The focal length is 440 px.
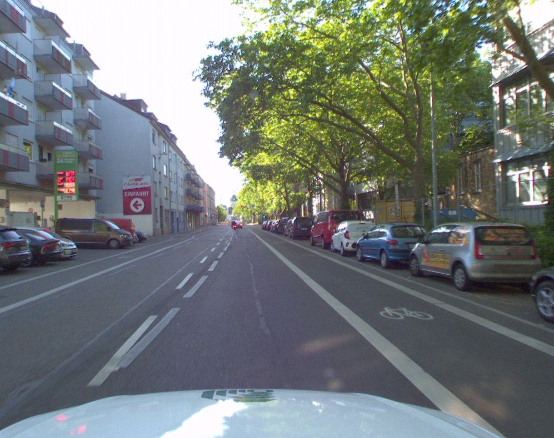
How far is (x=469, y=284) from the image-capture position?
34.3 feet

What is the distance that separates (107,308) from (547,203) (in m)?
13.3

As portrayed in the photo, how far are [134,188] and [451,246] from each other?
40.1 metres

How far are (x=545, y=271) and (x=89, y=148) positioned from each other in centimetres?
3696

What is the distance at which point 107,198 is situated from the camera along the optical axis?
148 feet

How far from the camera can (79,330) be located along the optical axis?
5.98 metres

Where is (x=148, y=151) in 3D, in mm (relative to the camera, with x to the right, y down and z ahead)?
(-13840, -7057, 45502)

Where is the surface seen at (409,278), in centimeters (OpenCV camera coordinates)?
(321, 144, 1133)

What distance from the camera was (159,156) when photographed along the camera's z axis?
172 ft

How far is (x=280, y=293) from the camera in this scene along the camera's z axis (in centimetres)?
884

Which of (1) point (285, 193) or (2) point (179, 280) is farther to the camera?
(1) point (285, 193)

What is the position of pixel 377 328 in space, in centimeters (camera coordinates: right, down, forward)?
(133, 148, 617)

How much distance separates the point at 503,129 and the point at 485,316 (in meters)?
18.7

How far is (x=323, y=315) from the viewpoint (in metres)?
6.93

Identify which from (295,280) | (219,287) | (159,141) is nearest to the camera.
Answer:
(219,287)

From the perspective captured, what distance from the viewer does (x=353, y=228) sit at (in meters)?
18.6

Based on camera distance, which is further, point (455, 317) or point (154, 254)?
point (154, 254)

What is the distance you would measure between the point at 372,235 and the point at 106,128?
125 feet

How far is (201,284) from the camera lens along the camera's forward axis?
33.5 feet

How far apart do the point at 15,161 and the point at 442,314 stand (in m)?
24.8

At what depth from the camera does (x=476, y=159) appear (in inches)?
1829

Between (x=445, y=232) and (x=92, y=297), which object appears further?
(x=445, y=232)

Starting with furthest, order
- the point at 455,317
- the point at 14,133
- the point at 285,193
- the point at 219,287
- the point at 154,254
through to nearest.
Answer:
the point at 285,193, the point at 14,133, the point at 154,254, the point at 219,287, the point at 455,317
